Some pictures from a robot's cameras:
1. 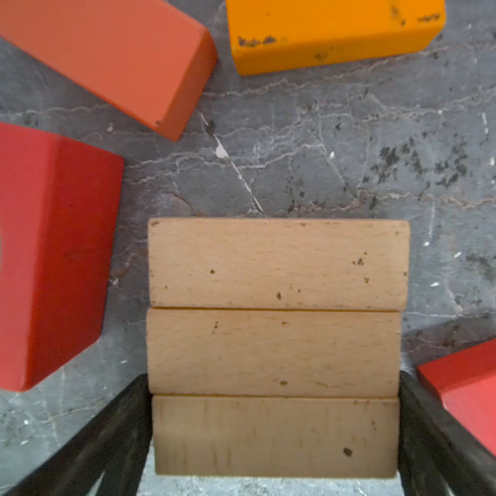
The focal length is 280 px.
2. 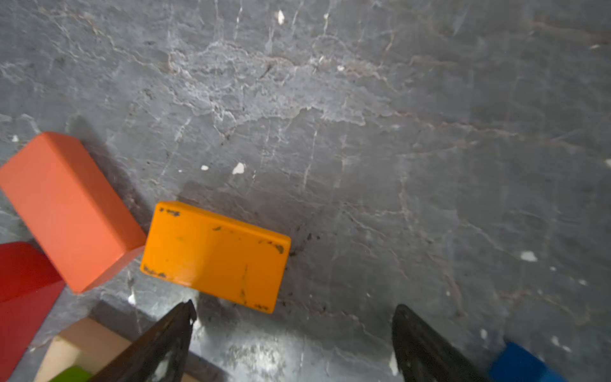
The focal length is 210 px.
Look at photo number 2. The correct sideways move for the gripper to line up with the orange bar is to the left.
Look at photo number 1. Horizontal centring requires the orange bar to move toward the left.
